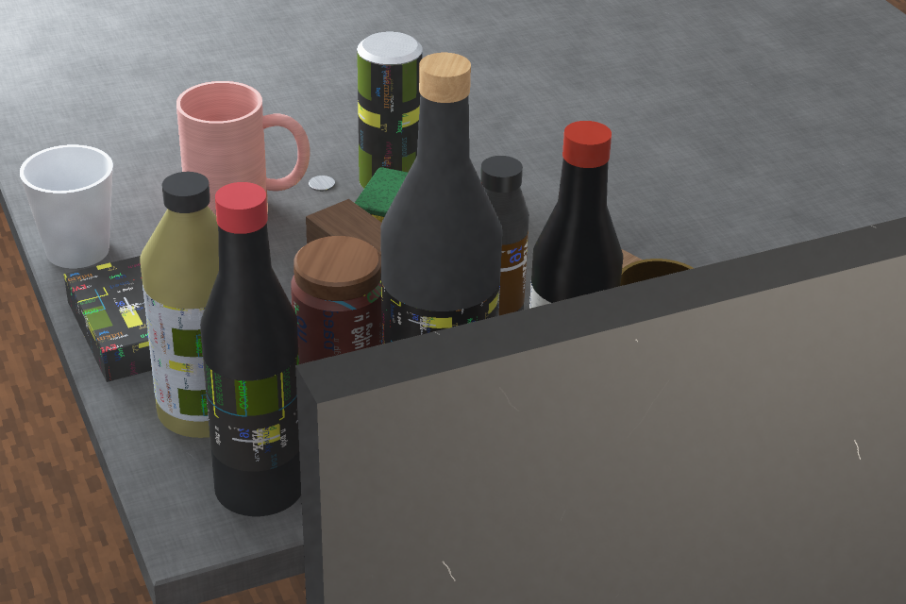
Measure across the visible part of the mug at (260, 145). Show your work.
True size ≈ 10.3 cm
Edge pixels: (180, 152), (308, 141)
Apparent size = sqrt((308 - 180)^2 + (152 - 141)^2) = 128 px
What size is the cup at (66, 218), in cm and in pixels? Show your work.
True size ≈ 9.7 cm
Edge pixels: (66, 145), (66, 267)
Apparent size = 267 - 145 = 122 px
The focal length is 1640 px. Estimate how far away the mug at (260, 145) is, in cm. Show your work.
Distance = focal length * true size / apparent size = 1640 * 10.3 / 128 = 132.0 cm
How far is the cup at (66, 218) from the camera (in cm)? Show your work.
Distance = focal length * true size / apparent size = 1640 * 9.7 / 122 = 130.4 cm
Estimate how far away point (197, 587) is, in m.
1.044
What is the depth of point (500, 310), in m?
1.234
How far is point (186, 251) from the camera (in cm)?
106.0
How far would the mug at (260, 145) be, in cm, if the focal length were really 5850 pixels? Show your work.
Distance = focal length * true size / apparent size = 5850 * 10.3 / 128 = 470.7 cm
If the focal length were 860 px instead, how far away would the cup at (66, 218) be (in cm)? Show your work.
Distance = focal length * true size / apparent size = 860 * 9.7 / 122 = 68.4 cm
